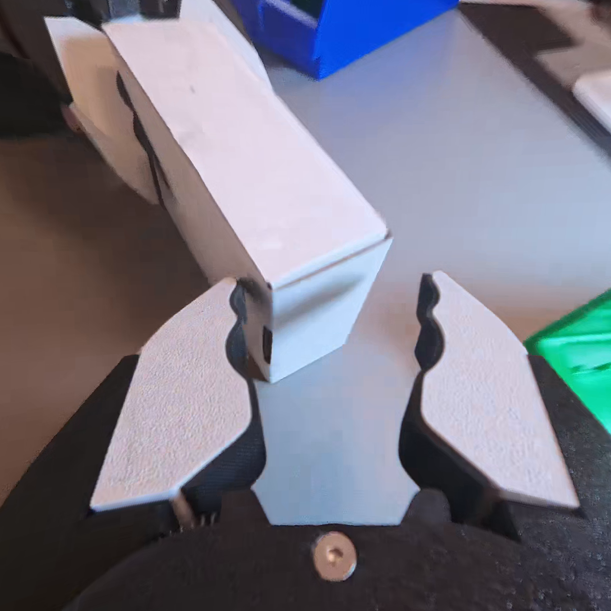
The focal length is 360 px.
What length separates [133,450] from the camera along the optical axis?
7.1 centimetres

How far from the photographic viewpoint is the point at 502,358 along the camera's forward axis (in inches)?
3.35

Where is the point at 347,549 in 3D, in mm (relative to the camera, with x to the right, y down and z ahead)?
(6, 34, 51)

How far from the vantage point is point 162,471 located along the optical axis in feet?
0.22

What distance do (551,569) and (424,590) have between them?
0.059 feet

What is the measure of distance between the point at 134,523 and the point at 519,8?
66.0 cm

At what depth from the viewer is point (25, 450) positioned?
18.8 centimetres

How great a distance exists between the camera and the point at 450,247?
265 millimetres

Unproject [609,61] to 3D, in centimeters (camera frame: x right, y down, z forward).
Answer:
(37.6, -30.2, 41.3)

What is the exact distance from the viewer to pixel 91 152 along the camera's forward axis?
0.922ft

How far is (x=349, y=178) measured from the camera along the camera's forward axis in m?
0.29

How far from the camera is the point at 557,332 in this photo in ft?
0.55

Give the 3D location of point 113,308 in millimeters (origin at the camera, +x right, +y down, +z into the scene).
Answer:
(-111, 1, 226)

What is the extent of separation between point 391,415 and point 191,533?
0.17 m

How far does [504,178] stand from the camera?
0.30 m
